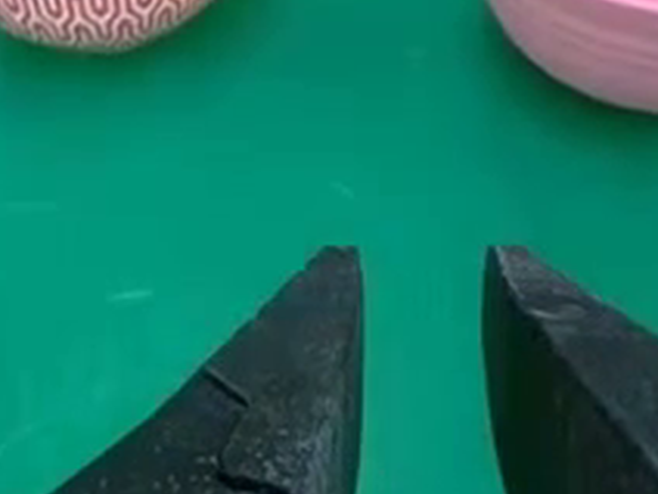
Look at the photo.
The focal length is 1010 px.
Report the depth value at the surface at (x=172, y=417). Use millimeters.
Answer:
70 mm
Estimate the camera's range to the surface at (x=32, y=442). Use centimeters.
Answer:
28.0 cm
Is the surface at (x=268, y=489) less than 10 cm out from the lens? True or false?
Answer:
true
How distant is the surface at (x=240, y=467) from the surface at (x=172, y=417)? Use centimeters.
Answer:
0.8 cm
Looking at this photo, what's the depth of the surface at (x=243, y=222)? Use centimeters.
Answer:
33.2 cm
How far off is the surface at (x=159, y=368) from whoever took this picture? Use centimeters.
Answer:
29.6 cm
